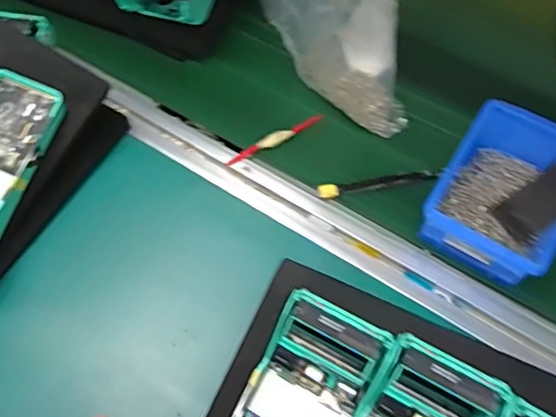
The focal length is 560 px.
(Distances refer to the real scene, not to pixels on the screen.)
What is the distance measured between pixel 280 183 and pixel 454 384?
236 millimetres

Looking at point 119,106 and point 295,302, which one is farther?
point 119,106

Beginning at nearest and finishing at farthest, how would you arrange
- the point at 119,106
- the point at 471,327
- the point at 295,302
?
the point at 295,302
the point at 471,327
the point at 119,106

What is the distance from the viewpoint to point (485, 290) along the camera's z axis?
484mm

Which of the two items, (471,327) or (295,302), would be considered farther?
(471,327)

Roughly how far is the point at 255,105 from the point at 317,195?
0.221 meters

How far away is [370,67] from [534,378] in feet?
1.144

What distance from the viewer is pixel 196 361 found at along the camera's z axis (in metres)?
0.556

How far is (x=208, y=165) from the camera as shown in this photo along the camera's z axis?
0.536 metres

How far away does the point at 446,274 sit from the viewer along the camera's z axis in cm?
49.4

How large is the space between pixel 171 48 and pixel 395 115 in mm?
252

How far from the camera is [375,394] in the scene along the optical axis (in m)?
0.395

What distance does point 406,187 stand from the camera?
1.720 ft

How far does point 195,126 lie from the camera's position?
574mm

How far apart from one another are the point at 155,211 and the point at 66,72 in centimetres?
16.5

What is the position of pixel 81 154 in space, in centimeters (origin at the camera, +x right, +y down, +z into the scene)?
(-18.9, -5.3, 51.6)

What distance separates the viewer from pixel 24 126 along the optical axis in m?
0.470

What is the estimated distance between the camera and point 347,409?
0.416 metres

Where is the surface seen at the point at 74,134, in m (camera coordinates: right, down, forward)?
(-0.184, -0.067, 0.483)

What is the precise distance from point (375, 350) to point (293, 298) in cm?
6.4

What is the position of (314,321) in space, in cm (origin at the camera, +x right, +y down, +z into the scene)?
(2.3, 7.6, 39.0)

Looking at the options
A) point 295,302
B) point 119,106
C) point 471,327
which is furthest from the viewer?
point 119,106
